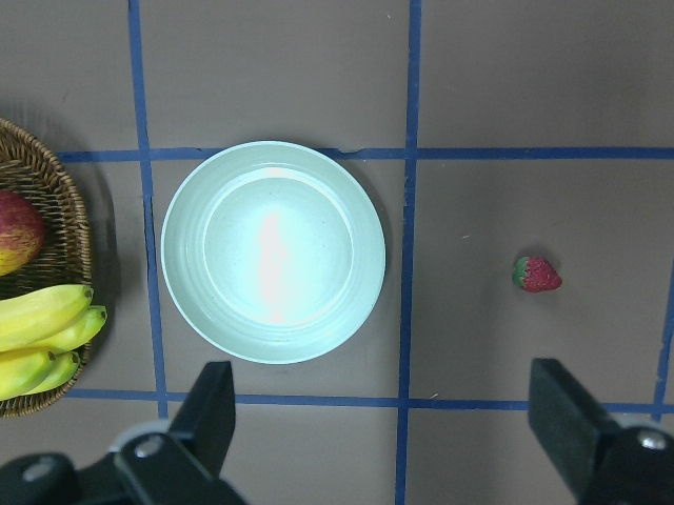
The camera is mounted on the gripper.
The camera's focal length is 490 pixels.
The true width of the strawberry is 3.5 cm.
In camera coordinates, the plate has a depth of 44.4 cm.
The plate is approximately 19.5 cm in width.
The camera's distance to the strawberry comes out to 41.4 cm.
